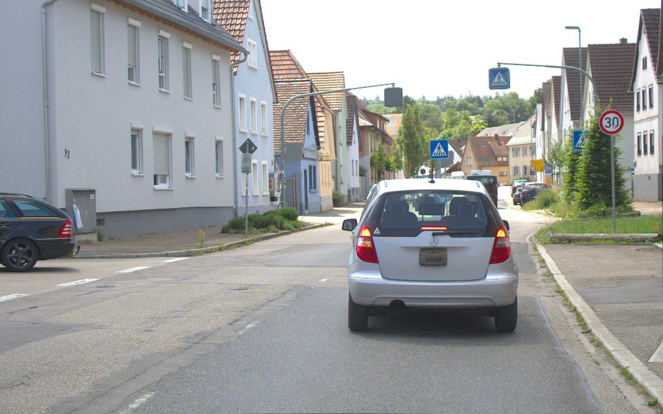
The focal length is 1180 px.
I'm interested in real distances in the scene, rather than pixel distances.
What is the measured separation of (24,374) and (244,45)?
110ft

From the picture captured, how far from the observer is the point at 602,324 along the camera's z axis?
505 inches

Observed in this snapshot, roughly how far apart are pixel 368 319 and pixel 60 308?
4.64 metres

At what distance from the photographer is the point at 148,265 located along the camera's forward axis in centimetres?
2335

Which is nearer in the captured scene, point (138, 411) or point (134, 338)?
point (138, 411)

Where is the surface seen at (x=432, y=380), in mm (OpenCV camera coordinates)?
(830, 1419, 9532)

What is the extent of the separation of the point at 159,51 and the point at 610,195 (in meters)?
17.6

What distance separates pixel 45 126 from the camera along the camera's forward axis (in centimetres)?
2877

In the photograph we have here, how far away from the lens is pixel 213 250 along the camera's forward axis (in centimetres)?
2763

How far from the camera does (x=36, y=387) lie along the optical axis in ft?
29.2

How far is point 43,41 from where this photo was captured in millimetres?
28752

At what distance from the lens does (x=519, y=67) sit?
46.7 m

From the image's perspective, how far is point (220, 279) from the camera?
1925cm

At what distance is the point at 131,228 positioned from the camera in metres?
32.9

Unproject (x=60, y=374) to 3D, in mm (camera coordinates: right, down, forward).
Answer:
(-2161, 1374, 9527)

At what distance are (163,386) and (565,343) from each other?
456 centimetres

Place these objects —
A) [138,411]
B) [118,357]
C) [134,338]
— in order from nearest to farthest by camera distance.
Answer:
1. [138,411]
2. [118,357]
3. [134,338]

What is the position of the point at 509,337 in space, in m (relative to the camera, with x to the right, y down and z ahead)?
(1.83, 1.37, 12.03)

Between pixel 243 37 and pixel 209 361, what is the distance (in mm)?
36178

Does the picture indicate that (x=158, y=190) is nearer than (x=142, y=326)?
No

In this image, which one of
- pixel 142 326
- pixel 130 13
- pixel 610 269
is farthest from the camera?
pixel 130 13

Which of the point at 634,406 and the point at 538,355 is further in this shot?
the point at 538,355

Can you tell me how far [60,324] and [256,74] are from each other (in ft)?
115
